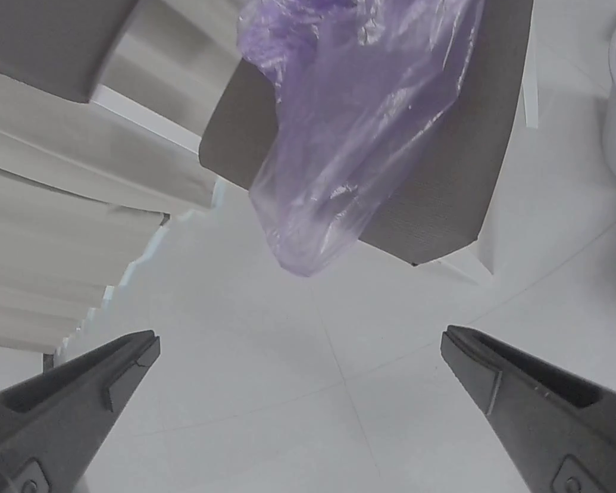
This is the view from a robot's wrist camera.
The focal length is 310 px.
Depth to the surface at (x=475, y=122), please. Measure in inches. 7.1in
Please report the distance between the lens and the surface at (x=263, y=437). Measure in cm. 77.0cm
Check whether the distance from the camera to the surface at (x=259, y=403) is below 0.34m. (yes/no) no
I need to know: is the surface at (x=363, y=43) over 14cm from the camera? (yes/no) yes
